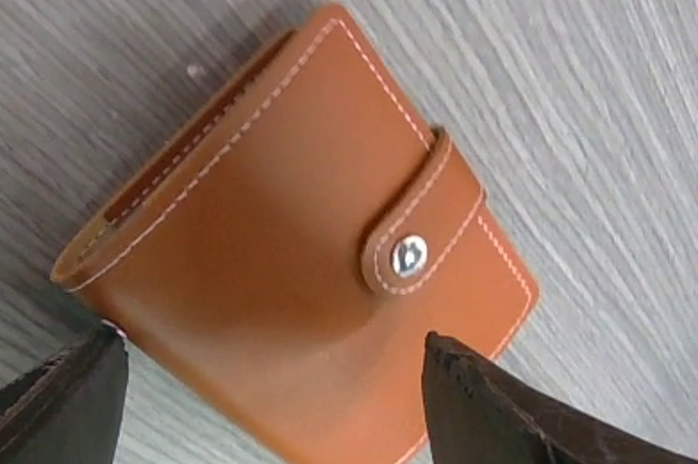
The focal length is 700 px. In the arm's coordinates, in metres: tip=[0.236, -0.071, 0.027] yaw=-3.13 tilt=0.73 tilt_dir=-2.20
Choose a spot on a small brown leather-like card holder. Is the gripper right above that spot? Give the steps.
Small brown leather-like card holder: at (309, 229)
Spot straight below the gripper: (268, 354)
Gap right in the image ≈ 0.009 m
Gap up in the image ≈ 0.027 m
Image right, in the arm's axes = (cos(yaw), sin(yaw)) = (cos(-3.13), sin(-3.13)) = (-1.000, -0.012)
Image up, in the arm's axes = (-sin(yaw), cos(yaw)) = (0.012, -1.000)
Move = gap right × image right + gap up × image up = 0.009 × (-1.000, -0.012) + 0.027 × (0.012, -1.000) = (-0.009, -0.027) m
New position = tip + move = (0.236, -0.071) + (-0.009, -0.027) = (0.227, -0.098) m
Length of the move = √((-0.009)² + (-0.027)²) = 0.028 m
Lined up (within 0.02 m)? 0.028 ≥ 0.02, so no
